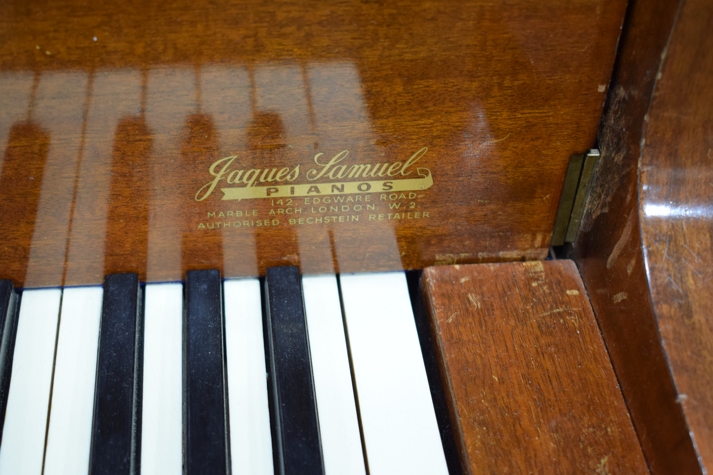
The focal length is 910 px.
the gold decal logo @ (x=324, y=171) depth from viewpoint (m):
0.31
the gold decal logo @ (x=324, y=171) actual length (m):
0.08
longest extent of the brass hinge @ (x=574, y=196) (m):
0.04
